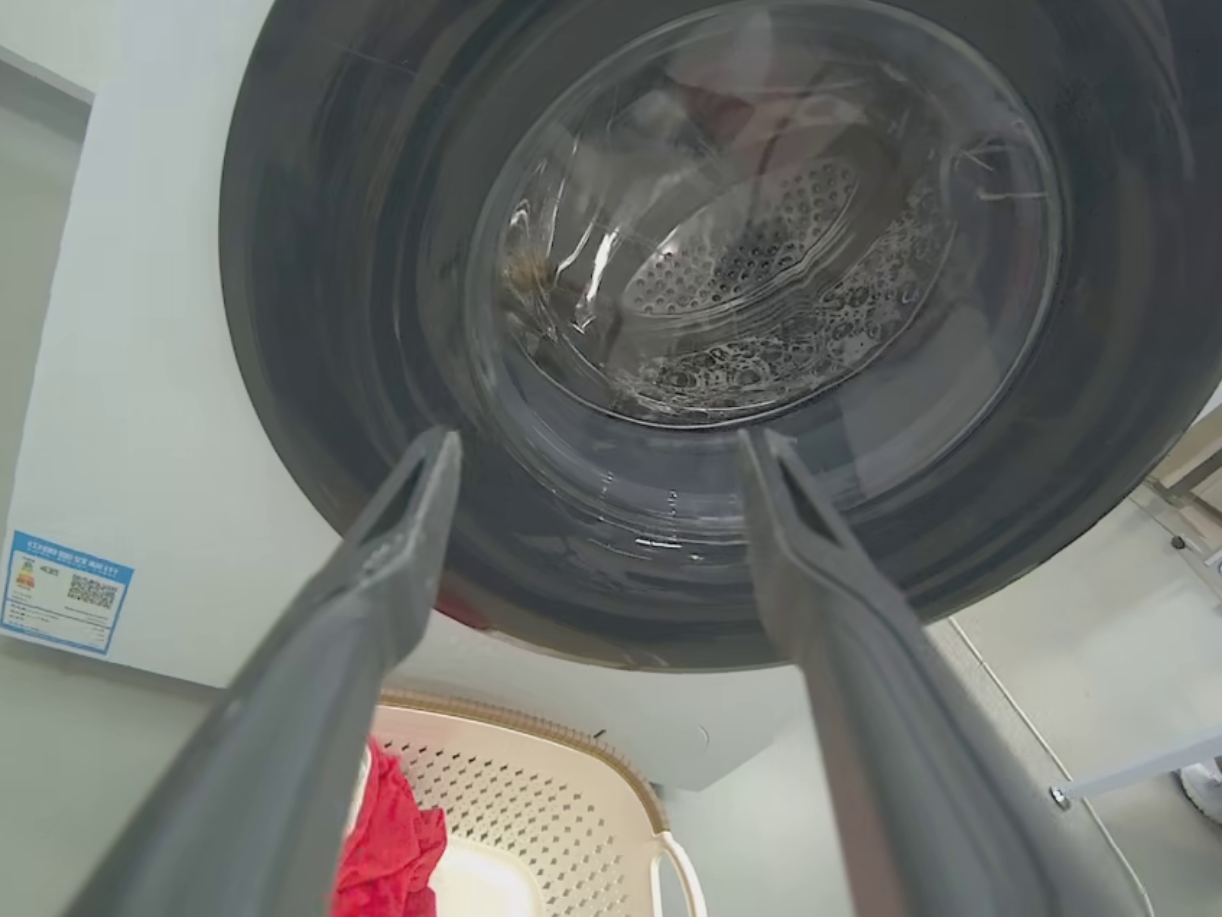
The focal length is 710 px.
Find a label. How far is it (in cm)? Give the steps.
Location: (65, 587)
Edge pixels: (7, 578), (118, 615)
Span in pixels = sqrt((118 - 7)**2 + (615 - 578)**2) = 117 px
Real span ~ 7.4 cm
Depth = focal length * real span / span in pixels = 710 * 7.4 / 117 = 44.9 cm
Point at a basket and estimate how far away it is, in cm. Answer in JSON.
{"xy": [561, 842], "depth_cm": 51.7}
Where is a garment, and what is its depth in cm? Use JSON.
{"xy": [393, 842], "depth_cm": 44.8}
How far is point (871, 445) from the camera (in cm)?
43.1
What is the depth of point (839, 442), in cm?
43.7
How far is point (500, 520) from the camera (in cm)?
40.9
